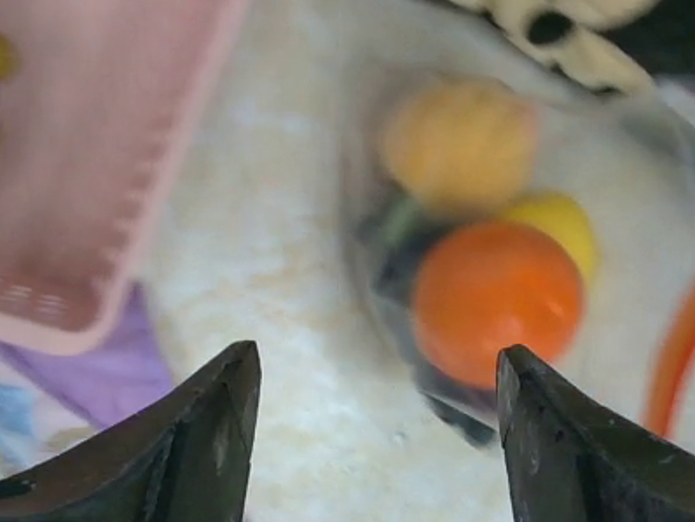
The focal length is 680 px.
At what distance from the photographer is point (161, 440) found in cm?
9.3

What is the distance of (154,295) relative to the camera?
0.374m

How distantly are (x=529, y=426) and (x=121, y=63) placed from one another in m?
0.314

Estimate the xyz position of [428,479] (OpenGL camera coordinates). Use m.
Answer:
(0.053, -0.143, -0.443)

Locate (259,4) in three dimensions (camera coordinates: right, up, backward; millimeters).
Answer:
(-49, 142, -383)

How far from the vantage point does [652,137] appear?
48.9 centimetres

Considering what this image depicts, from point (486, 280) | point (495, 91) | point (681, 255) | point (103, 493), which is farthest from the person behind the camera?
point (681, 255)

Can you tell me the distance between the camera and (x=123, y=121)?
36.2 centimetres

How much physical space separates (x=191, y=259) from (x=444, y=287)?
14.7 cm

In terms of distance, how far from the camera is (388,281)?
13.80 inches

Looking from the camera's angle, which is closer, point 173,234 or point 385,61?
point 173,234

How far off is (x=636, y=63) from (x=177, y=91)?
26.7 cm

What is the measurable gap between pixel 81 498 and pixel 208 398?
0.040 metres

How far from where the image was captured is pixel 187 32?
0.370 m

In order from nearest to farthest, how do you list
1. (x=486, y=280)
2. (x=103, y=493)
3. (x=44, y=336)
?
(x=103, y=493) → (x=44, y=336) → (x=486, y=280)

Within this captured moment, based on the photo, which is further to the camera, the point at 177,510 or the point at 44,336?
the point at 44,336

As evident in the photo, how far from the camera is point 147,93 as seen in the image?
36.6cm

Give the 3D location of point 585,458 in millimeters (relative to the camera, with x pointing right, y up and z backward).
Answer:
(31, -26, -86)

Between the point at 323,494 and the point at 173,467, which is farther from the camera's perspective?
the point at 323,494

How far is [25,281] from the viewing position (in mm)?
335

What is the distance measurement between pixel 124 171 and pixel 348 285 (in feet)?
0.465

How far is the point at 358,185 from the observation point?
0.411 m

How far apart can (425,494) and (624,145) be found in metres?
0.281
